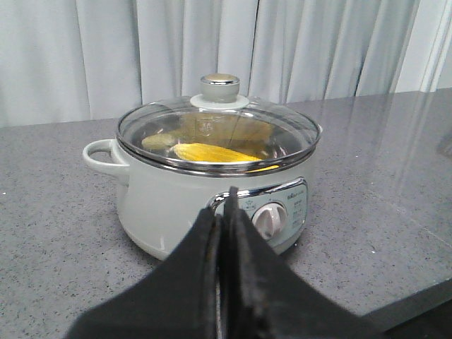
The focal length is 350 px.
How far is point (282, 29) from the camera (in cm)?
90.3
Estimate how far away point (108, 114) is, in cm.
81.4
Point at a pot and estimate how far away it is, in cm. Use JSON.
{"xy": [154, 153], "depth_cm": 33.2}
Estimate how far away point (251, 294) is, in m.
0.067
